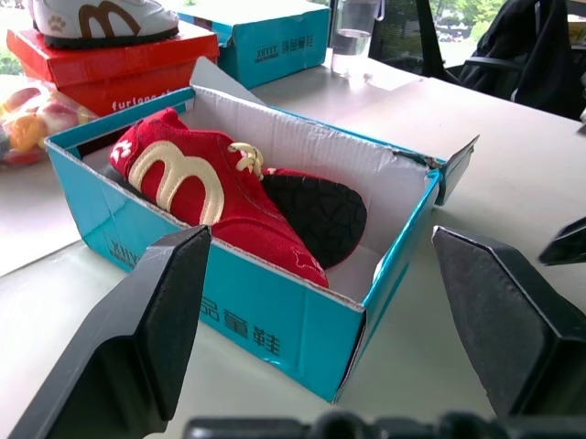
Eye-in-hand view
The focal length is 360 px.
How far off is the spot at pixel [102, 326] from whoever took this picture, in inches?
2.4
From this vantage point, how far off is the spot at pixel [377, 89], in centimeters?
61.0
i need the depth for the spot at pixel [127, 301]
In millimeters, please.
66
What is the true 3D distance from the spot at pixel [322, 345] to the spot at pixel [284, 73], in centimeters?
53.7
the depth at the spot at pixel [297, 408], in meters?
0.192
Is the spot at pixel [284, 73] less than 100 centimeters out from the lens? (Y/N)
Y.
